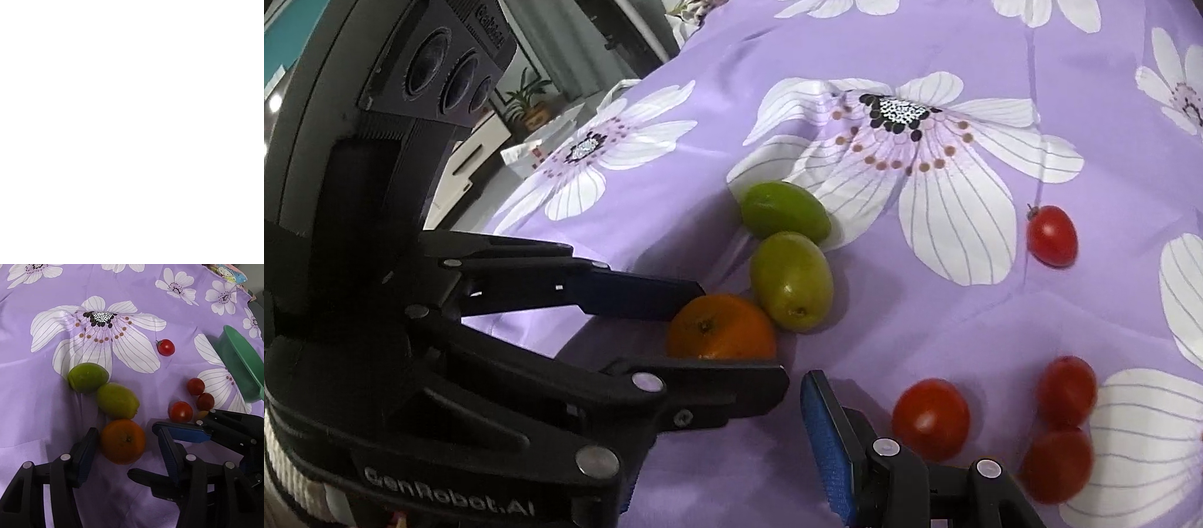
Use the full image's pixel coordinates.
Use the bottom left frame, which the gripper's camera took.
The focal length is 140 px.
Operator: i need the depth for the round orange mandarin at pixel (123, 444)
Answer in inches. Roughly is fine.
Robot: 4
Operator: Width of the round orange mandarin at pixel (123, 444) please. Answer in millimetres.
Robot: 39
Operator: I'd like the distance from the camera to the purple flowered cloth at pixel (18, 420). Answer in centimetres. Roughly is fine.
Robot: 11
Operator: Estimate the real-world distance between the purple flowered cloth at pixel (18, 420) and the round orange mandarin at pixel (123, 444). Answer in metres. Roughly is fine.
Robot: 0.11
